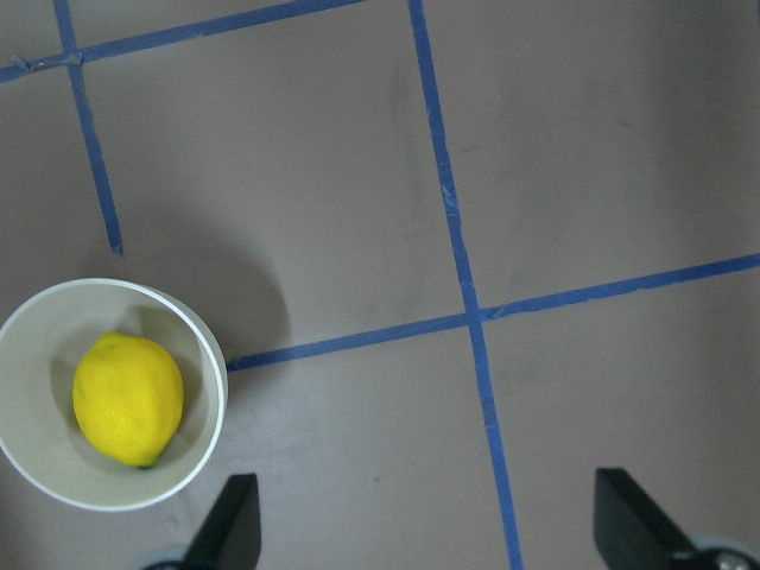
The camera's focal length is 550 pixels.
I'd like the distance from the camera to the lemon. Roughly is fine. The lemon is at a depth of 36 cm.
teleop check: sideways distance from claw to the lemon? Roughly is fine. Lining my fingers up with the lemon takes a sideways move of 18 cm to the left.
